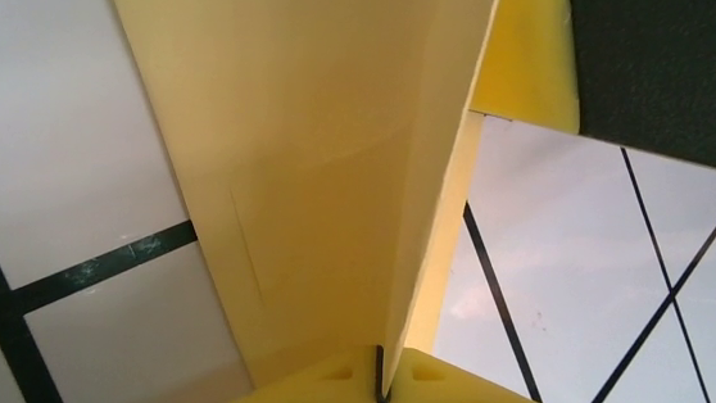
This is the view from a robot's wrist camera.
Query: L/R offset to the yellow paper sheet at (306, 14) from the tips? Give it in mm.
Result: Estimate: 17 mm left.
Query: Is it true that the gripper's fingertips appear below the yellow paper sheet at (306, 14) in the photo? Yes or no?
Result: Yes.
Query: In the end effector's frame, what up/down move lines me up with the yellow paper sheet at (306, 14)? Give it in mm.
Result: It's 57 mm up in the gripper's frame.
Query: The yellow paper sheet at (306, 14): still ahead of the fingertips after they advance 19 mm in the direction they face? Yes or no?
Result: Yes
